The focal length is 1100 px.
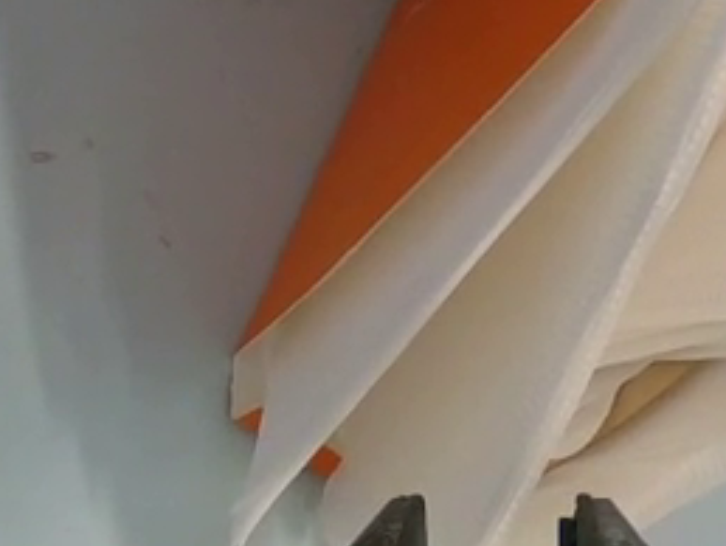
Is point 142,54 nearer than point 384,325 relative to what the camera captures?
No

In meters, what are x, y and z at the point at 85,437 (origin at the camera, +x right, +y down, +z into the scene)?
(-0.045, 0.027, 0.185)

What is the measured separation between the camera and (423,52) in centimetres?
20.8

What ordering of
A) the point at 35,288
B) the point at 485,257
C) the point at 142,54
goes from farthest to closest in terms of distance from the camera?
1. the point at 142,54
2. the point at 35,288
3. the point at 485,257

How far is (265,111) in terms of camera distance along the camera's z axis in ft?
0.731

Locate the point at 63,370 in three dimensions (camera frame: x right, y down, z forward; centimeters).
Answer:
(-4.8, 1.6, 18.5)

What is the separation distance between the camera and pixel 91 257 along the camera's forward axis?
0.192m

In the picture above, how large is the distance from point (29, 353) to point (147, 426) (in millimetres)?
23

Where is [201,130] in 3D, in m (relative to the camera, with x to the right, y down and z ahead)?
(-0.029, -0.026, 0.212)

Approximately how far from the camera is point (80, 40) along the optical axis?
0.657ft

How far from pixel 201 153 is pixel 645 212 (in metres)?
0.097

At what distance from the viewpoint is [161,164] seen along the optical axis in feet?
0.673

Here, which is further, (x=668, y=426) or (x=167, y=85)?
(x=167, y=85)

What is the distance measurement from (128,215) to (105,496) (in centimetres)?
4.9

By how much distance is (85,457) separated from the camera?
0.603ft

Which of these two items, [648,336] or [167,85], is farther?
[167,85]

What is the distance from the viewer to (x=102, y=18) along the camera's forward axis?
20.4 cm

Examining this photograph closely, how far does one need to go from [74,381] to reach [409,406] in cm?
5.5

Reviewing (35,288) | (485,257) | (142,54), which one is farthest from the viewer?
(142,54)

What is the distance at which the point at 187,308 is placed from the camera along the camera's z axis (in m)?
0.202

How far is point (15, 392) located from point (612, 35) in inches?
4.15

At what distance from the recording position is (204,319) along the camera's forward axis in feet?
0.668
